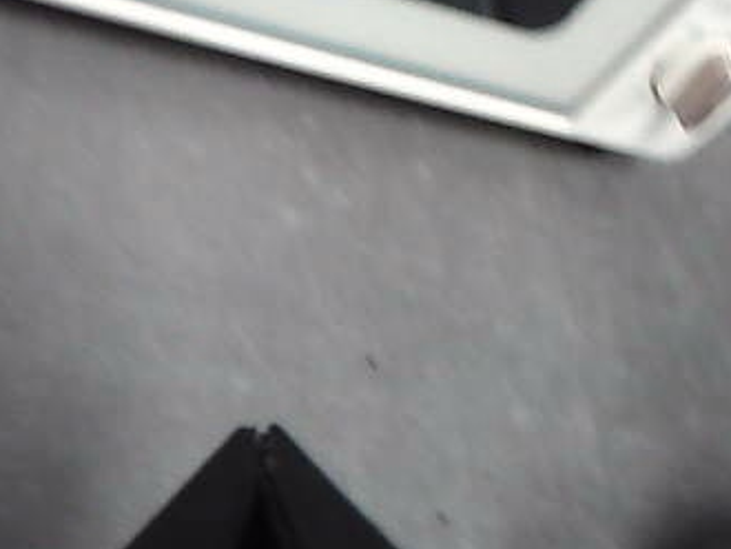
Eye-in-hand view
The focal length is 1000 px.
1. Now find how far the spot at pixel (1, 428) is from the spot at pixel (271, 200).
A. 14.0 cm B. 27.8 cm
A
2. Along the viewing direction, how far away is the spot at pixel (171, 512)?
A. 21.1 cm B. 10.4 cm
B
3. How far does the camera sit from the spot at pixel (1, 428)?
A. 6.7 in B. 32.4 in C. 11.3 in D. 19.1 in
C
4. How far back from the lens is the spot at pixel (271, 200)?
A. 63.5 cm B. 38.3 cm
B
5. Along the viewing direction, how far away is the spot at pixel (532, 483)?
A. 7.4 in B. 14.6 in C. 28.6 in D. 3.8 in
B
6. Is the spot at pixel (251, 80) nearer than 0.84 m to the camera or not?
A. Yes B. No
A
